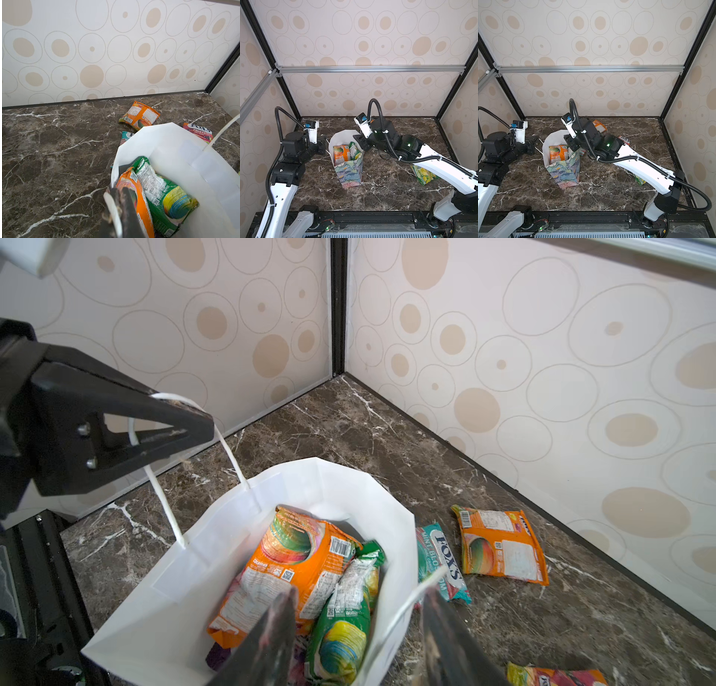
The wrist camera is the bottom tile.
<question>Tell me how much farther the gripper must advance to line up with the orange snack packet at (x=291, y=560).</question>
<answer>15 cm</answer>
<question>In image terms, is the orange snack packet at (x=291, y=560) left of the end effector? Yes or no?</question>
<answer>Yes</answer>
